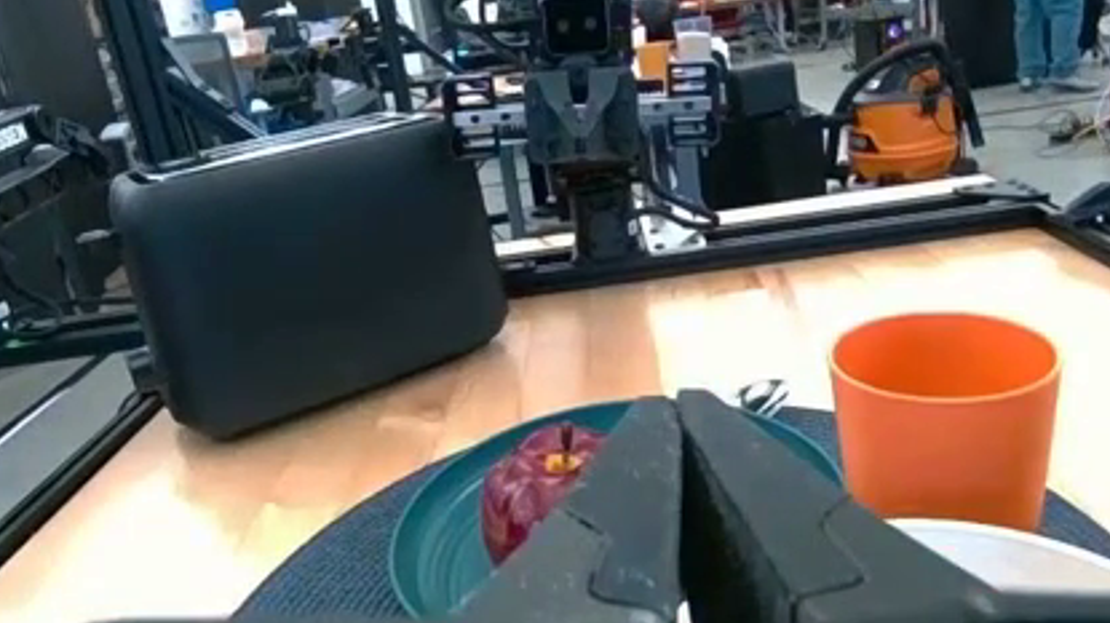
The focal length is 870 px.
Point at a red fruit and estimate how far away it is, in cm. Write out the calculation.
Pixel: (530, 477)
Endpoints: (482, 531), (577, 429)
Apparent size = sqrt((577 - 482)^2 + (531 - 429)^2) = 139 px
Real size: about 5.1 cm
Depth = focal length * real size / apparent size = 870 * 5.1 / 139 = 31.9 cm
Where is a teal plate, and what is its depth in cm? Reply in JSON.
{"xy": [442, 565], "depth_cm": 38.2}
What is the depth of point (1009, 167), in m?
3.988
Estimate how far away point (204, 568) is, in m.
0.444
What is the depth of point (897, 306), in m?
0.625
